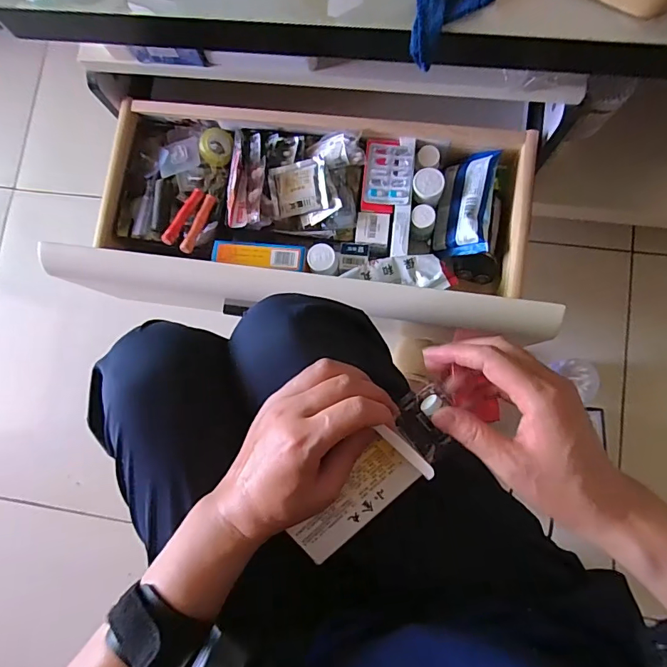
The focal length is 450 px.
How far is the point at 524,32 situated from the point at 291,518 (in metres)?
0.422

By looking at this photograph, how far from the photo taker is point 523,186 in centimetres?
54.7

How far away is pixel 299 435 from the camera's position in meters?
0.275

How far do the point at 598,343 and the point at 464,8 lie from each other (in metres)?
0.632

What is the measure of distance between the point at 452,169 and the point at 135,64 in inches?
16.48

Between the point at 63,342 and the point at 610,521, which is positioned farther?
the point at 63,342

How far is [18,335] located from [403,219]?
2.850ft

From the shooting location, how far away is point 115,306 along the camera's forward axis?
1091 millimetres

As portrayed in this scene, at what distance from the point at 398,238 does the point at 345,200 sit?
0.272 ft

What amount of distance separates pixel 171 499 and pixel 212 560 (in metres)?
0.066

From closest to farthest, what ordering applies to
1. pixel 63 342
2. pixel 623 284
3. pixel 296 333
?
pixel 296 333 → pixel 623 284 → pixel 63 342

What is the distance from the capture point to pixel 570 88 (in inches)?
19.06

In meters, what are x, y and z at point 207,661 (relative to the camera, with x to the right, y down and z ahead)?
(-0.075, 0.195, 0.266)

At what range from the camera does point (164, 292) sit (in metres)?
0.587

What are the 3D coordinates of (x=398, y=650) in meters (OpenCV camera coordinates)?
(0.041, 0.202, 0.285)

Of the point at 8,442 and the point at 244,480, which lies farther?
the point at 8,442

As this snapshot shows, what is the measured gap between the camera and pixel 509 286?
536mm

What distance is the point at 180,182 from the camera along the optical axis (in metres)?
0.606

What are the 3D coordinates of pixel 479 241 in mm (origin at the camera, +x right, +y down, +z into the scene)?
(179, -113, 546)

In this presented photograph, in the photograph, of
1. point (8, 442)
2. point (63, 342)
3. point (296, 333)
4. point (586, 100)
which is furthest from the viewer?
point (63, 342)

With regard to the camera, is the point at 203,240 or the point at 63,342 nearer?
the point at 203,240

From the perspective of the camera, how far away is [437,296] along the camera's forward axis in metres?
0.494

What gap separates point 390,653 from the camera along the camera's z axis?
11.17 inches
